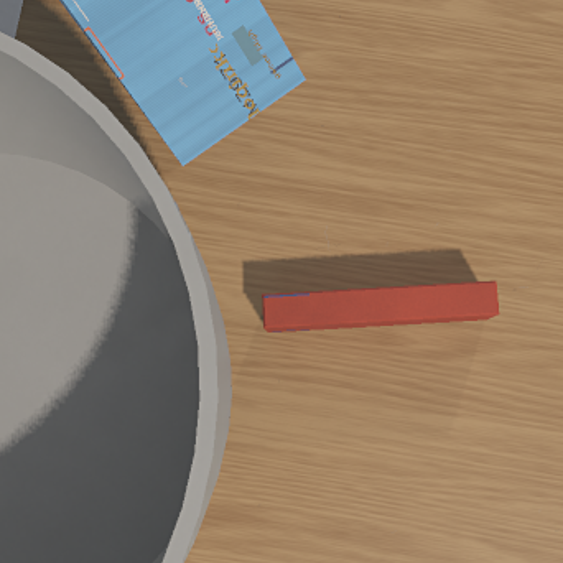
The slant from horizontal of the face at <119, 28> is 32 deg.
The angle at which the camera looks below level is 80 deg.
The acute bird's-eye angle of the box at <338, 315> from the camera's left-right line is 3 deg.
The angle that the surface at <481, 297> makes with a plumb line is 90 deg.
